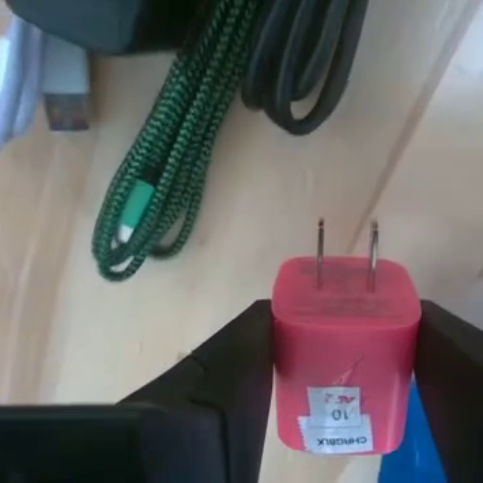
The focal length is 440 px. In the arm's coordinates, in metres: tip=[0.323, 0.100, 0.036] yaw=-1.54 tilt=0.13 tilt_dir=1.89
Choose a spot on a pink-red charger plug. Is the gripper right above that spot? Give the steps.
Pink-red charger plug: at (346, 350)
Going straight down, the gripper lands at: (343, 317)
Gap right in the image ~ 0.001 m
Gap up in the image ~ 0.003 m
Image right, in the arm's axes = (cos(yaw), sin(yaw)) = (cos(-1.54), sin(-1.54)) = (0.031, -1.000)
Image up, in the arm's axes = (-sin(yaw), cos(yaw)) = (1.000, 0.031)
Move = gap right * image right + gap up * image up = 0.001 * (0.031, -1.000) + 0.003 * (1.000, 0.031) = (0.003, -0.001) m
Target = tip + move = (0.323, 0.100) + (0.003, -0.001) = (0.326, 0.099) m
Length of the move = sqrt(0.003**2 + (-0.001)**2) = 0.003 m
Lined up (within 0.02 m)? 0.003 < 0.02, so yes
